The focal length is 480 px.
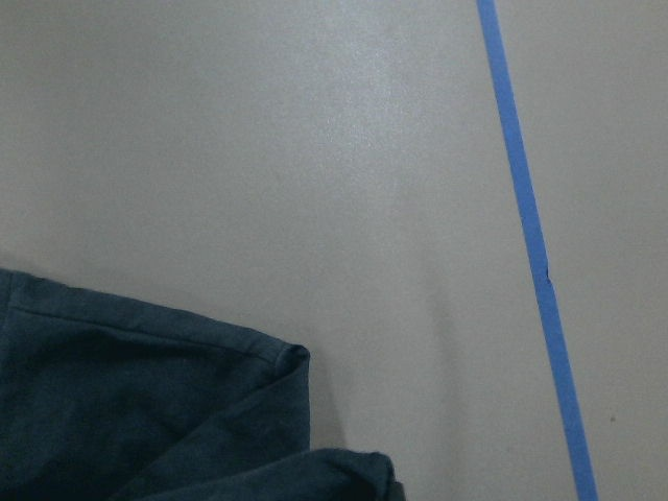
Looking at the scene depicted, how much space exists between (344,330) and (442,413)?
6.3cm

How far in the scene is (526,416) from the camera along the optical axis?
240mm

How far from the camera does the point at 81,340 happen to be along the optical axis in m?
0.225

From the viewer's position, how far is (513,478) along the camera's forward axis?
0.770 feet

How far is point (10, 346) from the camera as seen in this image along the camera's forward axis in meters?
0.224

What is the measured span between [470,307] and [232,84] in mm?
172

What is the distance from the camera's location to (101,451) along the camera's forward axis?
0.224 m

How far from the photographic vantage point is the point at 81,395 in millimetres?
227

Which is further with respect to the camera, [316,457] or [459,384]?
[459,384]

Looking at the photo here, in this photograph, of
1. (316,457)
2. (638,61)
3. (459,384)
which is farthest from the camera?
(638,61)

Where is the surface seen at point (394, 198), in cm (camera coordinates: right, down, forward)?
(3.1, -2.6, 25.3)

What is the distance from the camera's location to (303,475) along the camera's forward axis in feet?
0.559

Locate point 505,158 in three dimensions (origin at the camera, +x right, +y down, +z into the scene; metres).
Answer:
(0.092, -0.049, 0.260)

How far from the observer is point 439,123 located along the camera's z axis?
0.261 metres

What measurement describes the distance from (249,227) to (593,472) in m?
0.210

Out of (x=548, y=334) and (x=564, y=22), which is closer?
(x=548, y=334)

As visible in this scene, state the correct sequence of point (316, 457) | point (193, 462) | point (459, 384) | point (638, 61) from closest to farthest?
point (316, 457), point (193, 462), point (459, 384), point (638, 61)

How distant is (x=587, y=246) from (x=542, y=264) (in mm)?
27

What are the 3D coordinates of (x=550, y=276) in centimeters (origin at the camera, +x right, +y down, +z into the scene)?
(11.2, 1.4, 25.1)

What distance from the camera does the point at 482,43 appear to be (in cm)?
26.9

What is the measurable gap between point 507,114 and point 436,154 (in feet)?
0.153

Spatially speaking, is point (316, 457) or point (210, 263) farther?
point (210, 263)

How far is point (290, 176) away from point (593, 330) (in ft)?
0.575
